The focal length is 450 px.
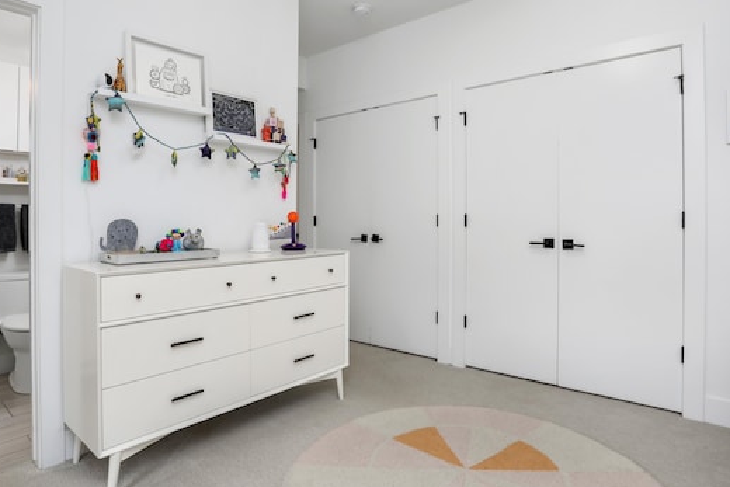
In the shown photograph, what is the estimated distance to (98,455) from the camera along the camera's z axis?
1652 millimetres

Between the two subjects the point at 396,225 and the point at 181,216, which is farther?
the point at 396,225

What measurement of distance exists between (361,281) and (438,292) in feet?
2.47

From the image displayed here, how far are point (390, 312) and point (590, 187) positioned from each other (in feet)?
5.71

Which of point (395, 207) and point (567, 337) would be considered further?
point (395, 207)

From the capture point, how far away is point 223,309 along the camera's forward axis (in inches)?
78.8

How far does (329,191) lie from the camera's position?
3.99m

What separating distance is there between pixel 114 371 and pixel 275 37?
213 cm

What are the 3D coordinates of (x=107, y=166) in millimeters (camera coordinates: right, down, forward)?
(-1199, -361, 2084)

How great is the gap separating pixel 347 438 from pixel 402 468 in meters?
0.36

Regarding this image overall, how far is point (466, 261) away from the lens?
321 centimetres

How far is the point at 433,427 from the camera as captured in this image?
7.48ft

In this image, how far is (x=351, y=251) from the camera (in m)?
3.90

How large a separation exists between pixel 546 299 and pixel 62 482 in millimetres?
2653

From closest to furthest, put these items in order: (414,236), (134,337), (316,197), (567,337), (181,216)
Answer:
(134,337), (181,216), (567,337), (414,236), (316,197)

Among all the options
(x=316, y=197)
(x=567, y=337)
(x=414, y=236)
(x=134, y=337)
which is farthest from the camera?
(x=316, y=197)

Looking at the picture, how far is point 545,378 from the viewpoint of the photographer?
2.91 meters

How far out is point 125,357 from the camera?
5.55 ft

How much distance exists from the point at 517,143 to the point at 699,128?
96cm

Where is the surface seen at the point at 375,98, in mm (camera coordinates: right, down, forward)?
(86, -1171, 3627)

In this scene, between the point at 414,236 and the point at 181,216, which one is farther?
the point at 414,236

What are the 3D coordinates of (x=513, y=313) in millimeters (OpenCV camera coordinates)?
(983, 464, 3020)

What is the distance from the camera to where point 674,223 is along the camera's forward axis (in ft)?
7.96
